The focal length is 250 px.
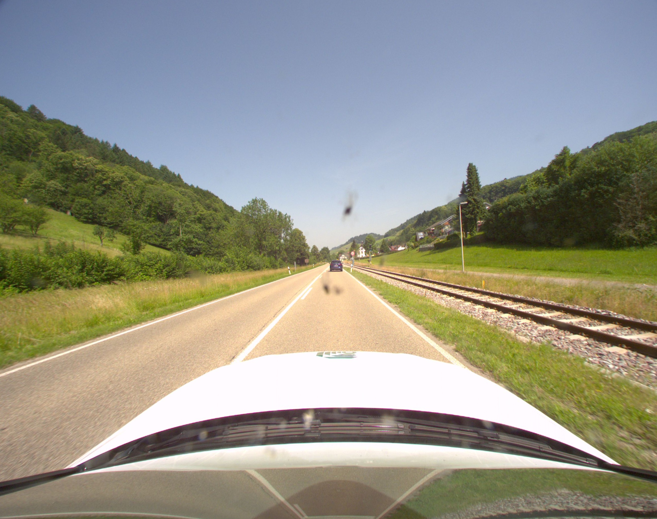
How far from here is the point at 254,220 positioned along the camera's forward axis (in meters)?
55.1

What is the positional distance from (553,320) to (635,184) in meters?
33.0

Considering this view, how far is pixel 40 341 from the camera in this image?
16.9 feet

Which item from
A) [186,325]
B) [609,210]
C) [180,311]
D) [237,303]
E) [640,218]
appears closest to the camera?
[186,325]

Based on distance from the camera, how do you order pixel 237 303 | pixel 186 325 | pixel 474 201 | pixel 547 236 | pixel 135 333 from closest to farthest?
pixel 135 333, pixel 186 325, pixel 237 303, pixel 547 236, pixel 474 201

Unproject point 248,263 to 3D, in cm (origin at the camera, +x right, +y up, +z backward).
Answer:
(-1560, -107, -4545)

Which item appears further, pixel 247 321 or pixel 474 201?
pixel 474 201

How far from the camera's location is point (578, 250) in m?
29.2

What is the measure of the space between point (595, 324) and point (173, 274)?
117 feet

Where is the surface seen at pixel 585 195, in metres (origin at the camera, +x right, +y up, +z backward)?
(30.07, 7.40, -29.26)

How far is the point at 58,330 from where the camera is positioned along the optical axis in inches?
221

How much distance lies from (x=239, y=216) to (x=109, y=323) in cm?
5649

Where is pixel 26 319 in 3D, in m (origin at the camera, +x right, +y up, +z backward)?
(-6.93, -1.37, -5.55)

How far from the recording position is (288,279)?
23.8 meters

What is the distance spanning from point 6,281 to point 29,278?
1.41m

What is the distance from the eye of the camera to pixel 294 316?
697cm

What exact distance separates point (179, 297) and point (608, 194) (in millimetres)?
42464

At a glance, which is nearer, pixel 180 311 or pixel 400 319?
pixel 400 319

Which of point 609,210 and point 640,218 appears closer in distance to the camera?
point 640,218

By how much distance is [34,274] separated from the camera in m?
19.3

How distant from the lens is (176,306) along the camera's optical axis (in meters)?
8.95

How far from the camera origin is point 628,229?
2550 cm

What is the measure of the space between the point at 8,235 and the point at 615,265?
9396 centimetres
